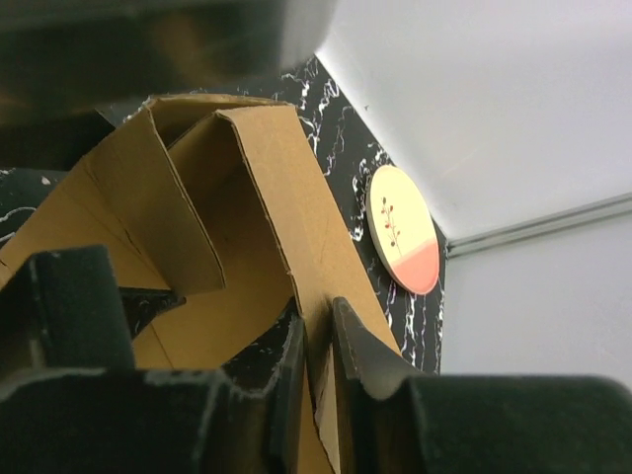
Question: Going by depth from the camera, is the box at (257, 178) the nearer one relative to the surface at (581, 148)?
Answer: Yes

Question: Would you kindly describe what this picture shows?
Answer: A dark gripper is grasping a flap of an open cardboard box on a black surface with white veins, with a cream and pink round plate nearby beside a white wall.

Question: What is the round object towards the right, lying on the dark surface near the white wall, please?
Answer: A cream and pink plate

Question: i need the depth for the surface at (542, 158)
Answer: ~63.9 centimetres

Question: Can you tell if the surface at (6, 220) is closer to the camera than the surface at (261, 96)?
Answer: Yes

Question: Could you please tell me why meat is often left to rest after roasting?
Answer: Resting lets the juices settle back through the meat, so it stays moist when cut.

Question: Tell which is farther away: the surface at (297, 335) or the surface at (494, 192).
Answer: The surface at (494, 192)

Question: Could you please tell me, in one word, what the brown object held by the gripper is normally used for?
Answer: Packaging

